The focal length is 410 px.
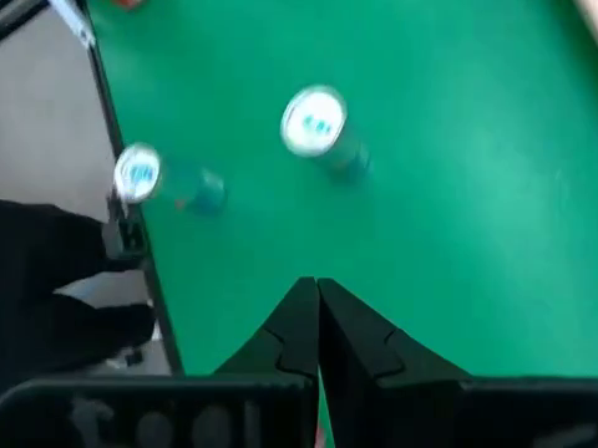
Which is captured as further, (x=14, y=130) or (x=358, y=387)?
(x=14, y=130)

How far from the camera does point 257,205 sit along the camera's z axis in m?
0.48

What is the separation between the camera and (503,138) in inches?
15.89

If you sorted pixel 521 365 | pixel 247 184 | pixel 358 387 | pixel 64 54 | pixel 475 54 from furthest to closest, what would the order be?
pixel 64 54 > pixel 247 184 > pixel 475 54 > pixel 521 365 > pixel 358 387

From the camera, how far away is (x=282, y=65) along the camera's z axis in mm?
486

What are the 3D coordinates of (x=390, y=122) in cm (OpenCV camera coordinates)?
(9.8, -10.9, 44.0)

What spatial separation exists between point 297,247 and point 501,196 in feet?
0.70

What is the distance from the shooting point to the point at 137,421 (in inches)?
1.31

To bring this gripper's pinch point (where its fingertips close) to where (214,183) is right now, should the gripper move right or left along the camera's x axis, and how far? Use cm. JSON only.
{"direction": "left", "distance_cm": 10.4}

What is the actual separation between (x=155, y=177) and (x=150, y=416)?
0.36 meters

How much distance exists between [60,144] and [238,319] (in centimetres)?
159.8

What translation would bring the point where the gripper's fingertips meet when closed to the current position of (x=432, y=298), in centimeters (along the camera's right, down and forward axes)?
(12.7, 5.4, 29.6)

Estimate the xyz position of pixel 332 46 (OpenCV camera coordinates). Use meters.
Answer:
(0.037, -0.206, 0.469)

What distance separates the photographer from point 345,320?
0.08m

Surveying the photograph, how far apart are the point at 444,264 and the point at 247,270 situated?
216mm

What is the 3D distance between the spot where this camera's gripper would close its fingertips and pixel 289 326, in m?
0.04

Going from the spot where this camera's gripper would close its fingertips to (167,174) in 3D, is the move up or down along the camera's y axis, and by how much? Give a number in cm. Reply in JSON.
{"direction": "up", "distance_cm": 6.7}

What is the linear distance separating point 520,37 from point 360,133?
0.584 ft

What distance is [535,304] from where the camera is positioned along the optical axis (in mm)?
377

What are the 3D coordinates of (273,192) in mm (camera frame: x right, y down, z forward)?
(-31, -37, 473)

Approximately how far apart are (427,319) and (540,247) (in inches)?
4.81

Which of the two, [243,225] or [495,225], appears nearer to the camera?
[495,225]

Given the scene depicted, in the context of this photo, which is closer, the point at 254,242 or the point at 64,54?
the point at 254,242

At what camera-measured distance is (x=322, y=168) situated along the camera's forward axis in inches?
17.95

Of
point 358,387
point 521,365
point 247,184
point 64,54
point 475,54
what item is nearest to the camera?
point 358,387

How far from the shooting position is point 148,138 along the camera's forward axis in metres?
0.54

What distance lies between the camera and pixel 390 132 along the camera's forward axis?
0.44 m
